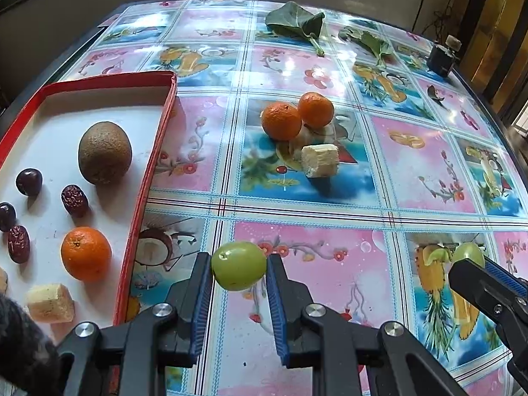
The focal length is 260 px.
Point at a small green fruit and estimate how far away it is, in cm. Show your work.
Pixel: (238, 265)
Endpoints: (230, 242), (249, 287)
Size in the image = √((249 - 230)² + (287 - 242)²) = 49 px
Actual size ≈ 2.2 cm
Depth = focal length × actual size / size in the image = 260 × 2.2 / 49 = 11.7 cm
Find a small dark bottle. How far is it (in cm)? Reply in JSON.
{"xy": [442, 56], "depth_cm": 35.1}
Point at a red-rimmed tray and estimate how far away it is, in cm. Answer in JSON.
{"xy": [153, 153], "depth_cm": 19.0}
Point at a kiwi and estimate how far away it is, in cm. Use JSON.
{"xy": [105, 153], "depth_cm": 17.9}
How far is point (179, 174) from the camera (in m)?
0.217
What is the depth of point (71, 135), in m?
0.238
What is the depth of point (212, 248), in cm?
18.1
